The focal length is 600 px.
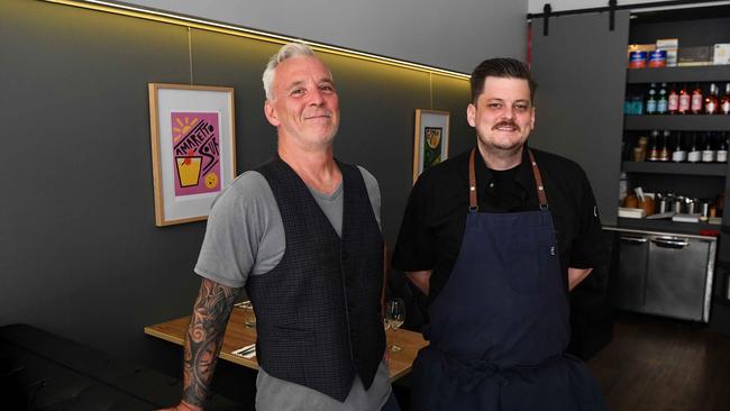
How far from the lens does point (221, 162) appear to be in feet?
9.45

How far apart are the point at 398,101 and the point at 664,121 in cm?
251

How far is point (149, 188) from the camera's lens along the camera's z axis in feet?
8.54

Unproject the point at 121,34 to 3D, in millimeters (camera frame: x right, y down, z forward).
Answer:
(-993, -699, 2453)

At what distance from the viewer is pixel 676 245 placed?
197 inches

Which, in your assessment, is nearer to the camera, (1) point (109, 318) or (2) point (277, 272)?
(2) point (277, 272)

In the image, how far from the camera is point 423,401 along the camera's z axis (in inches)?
74.9

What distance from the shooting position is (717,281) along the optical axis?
16.2 feet

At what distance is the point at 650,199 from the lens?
5.48 metres

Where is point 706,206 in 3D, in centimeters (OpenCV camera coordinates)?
(297, 0, 522)

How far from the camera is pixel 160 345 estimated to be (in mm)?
2746

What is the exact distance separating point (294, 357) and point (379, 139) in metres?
2.85

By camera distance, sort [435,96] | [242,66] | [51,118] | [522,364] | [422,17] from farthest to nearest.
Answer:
[435,96]
[422,17]
[242,66]
[51,118]
[522,364]

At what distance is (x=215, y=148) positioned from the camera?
2.84 meters

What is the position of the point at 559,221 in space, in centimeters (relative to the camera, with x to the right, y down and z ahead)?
(62, 5, 193)

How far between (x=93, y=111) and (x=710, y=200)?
519cm

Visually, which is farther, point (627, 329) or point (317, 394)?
point (627, 329)

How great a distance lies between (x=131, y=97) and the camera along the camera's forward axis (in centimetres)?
250

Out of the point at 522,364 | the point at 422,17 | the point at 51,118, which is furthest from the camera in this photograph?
the point at 422,17

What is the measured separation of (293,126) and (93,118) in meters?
1.28

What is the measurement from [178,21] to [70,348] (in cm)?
141

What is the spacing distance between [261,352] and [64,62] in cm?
150

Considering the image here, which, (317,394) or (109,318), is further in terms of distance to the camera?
(109,318)
